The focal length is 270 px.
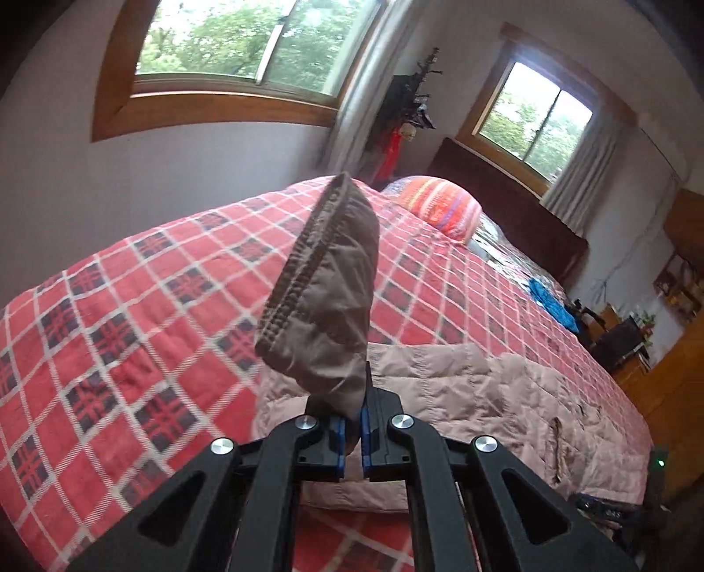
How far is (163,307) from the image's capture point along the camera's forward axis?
213mm

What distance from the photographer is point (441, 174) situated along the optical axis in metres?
2.261

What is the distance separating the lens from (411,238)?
0.523 m

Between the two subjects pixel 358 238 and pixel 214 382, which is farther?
pixel 214 382

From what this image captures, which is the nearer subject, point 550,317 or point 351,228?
point 351,228

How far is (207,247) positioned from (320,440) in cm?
29.1

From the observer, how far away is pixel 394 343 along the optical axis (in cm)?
29.5

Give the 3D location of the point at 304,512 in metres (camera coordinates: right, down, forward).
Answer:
(-0.032, 0.147, 0.145)

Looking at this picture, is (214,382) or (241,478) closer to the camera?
(241,478)

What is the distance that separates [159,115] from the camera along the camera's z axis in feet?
1.996

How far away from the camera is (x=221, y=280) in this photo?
0.265 m

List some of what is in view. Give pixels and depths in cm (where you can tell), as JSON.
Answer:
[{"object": "sleeve", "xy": [324, 304], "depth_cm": 8.2}, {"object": "striped pillow", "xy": [445, 207], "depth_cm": 122.4}, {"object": "window", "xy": [535, 123]}]

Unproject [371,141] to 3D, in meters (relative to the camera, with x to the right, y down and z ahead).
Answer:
(0.158, -1.233, 1.836)

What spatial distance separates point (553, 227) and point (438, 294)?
2384 mm

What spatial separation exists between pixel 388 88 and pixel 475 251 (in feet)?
4.431

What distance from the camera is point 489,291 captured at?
1.638 ft

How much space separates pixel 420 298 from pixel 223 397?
0.284m

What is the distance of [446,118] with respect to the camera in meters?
2.028
